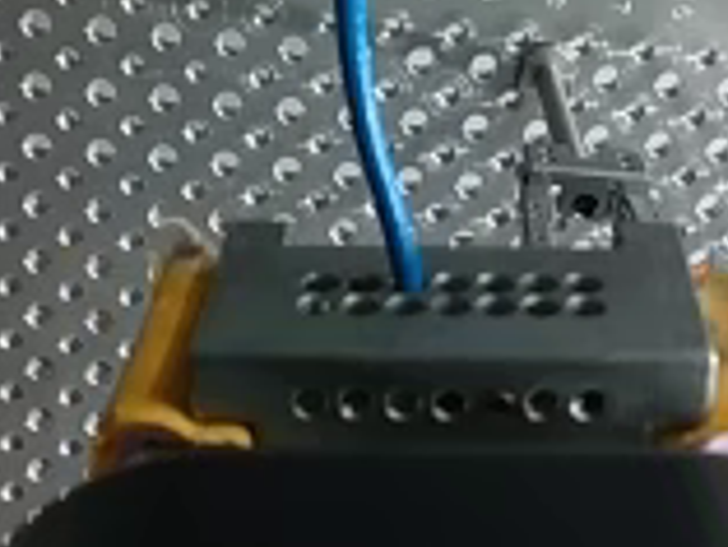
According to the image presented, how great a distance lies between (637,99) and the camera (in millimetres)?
439

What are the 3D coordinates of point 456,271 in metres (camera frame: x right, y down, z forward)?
(0.008, 0.000, 0.124)

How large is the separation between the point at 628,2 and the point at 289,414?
13.13 inches

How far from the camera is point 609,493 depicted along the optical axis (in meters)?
0.08

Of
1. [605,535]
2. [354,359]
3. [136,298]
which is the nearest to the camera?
[605,535]

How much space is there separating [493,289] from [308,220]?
1.118 ft

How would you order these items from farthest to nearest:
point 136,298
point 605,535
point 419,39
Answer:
point 136,298
point 419,39
point 605,535

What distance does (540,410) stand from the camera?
11.7cm

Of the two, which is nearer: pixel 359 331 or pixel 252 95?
pixel 359 331

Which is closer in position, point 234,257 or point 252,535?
point 252,535

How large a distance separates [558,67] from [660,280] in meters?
0.32

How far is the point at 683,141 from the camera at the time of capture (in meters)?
0.44

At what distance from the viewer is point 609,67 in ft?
1.43

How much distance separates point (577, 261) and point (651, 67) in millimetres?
325

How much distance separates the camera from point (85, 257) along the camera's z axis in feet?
1.54

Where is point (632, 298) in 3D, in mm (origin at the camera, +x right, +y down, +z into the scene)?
(23, 2, 120)

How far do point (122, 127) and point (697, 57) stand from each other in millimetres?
185

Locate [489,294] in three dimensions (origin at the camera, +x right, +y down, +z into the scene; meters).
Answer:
(0.011, 0.002, 0.121)

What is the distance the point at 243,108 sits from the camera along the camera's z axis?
446 millimetres

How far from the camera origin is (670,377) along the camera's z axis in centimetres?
11.4

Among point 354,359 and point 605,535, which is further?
point 354,359

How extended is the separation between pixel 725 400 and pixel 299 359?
3.7 cm

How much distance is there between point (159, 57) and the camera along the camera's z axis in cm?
44.0
